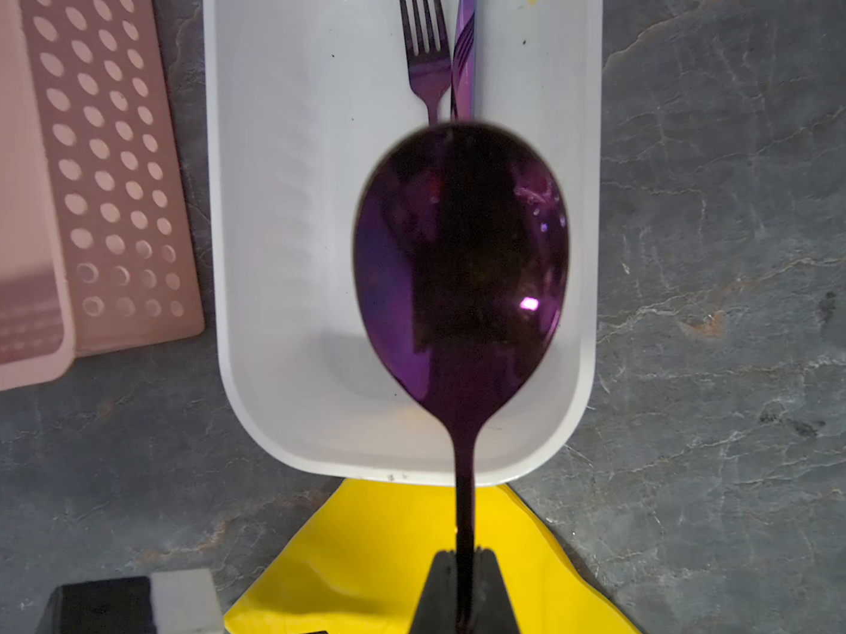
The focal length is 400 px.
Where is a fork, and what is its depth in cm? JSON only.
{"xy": [428, 55], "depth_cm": 21.3}
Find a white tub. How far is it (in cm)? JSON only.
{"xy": [313, 105], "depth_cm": 22.5}
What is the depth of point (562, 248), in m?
0.070
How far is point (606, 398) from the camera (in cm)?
21.5
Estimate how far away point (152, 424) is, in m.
0.272
